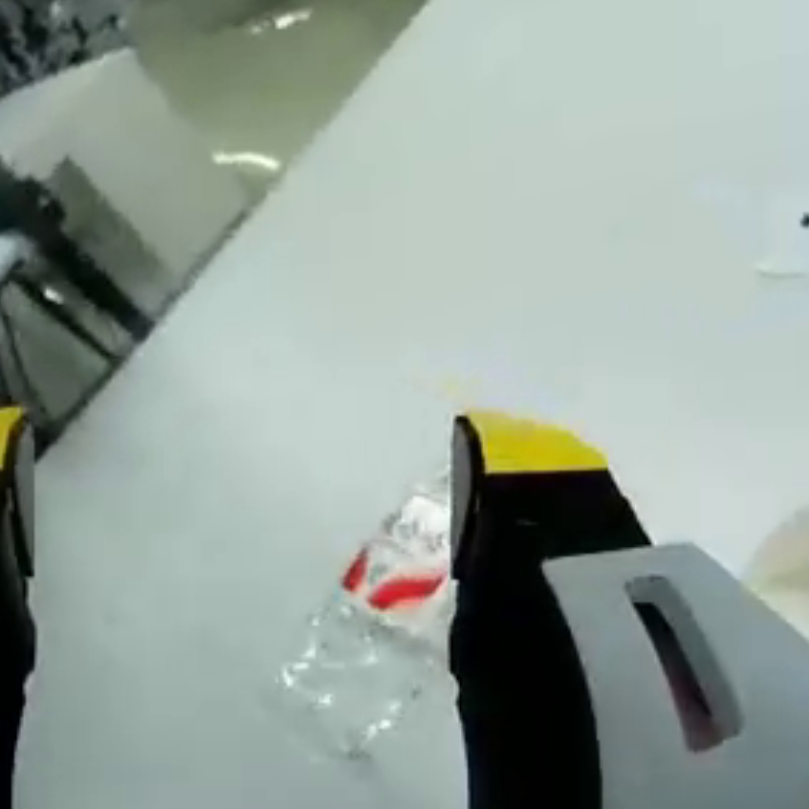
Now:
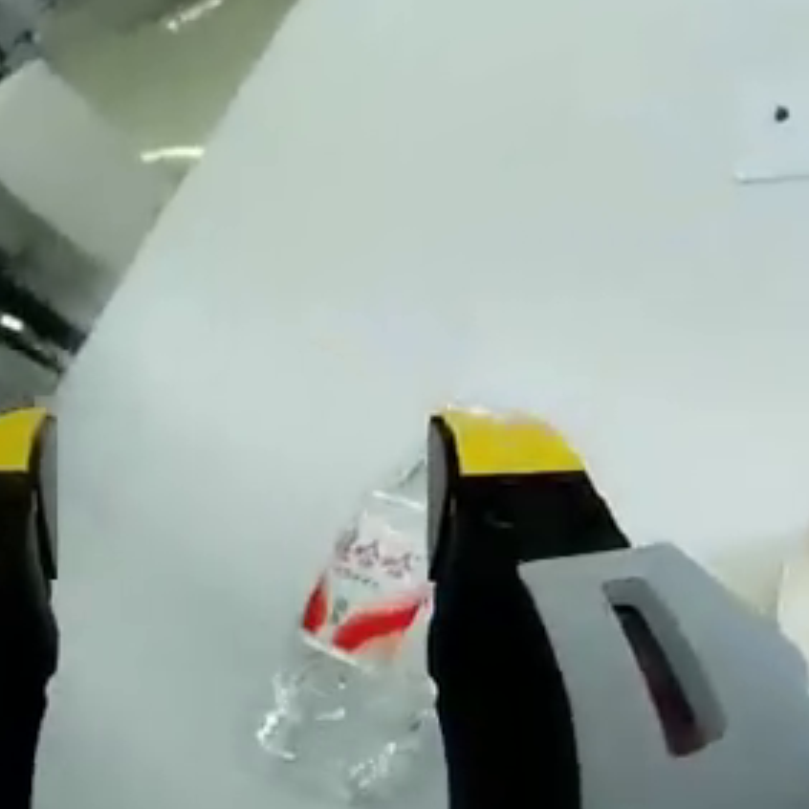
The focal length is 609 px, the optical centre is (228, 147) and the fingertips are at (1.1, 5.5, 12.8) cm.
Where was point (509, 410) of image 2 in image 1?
[532, 418]
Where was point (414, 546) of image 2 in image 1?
[448, 527]
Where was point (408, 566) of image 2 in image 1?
[441, 544]
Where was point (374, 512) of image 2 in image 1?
[418, 496]
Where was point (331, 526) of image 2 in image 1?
[376, 508]
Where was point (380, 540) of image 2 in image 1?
[421, 519]
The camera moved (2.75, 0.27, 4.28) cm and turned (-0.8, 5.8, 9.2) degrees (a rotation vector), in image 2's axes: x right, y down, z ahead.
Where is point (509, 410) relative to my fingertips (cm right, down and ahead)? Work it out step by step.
In image 1: (532, 418)
Lens distortion: too large to triangulate
Estimated depth ≈ 22.1 cm
Right of the camera ≈ 11.9 cm
Down from the camera ≈ 11.2 cm
Offset = (right, down, depth) − fingertips = (11.9, 11.2, 22.1) − (1.1, 5.5, 12.8) = (10.8, 5.7, 9.3) cm
Between the fingers? no
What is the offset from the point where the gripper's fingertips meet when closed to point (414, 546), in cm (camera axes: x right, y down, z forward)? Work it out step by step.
In image 1: (448, 527)
Lens distortion: large, but it mostly cancels out here
Without the rotation = (448, 527) rotated by (0.8, -5.8, -9.2) degrees = (433, 469)
Shift in y = 469 − 546 = -77 px
Pixels from centre = 469 − 147 = 322 px
Depth = (focal length × move down − pixels from centre × move ahead) ÷ shift = (609 × 0.27 − 322 × 4.28) ÷ (-77) = (164.43 − 1378.16) ÷ (-77) = -1213.73 ÷ (-77) = 15.8 cm
Right of the camera ≈ 6.0 cm
Down from the camera ≈ 12.8 cm
Offset = (right, down, depth) − fingertips = (6.0, 12.8, 15.8) − (1.1, 5.5, 12.8) = (4.9, 7.3, 3.0) cm
Between the fingers? no
